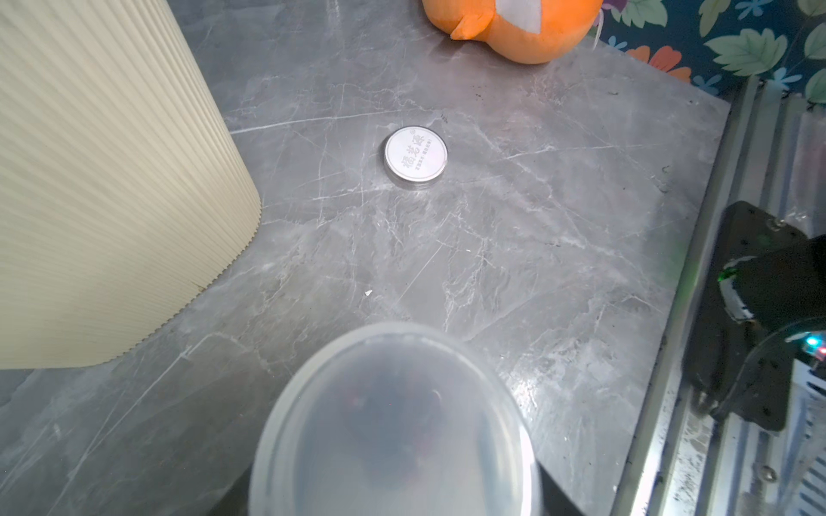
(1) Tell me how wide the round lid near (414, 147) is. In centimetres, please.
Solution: roughly 6.4 cm
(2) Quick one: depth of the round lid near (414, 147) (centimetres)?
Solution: roughly 29.5 cm
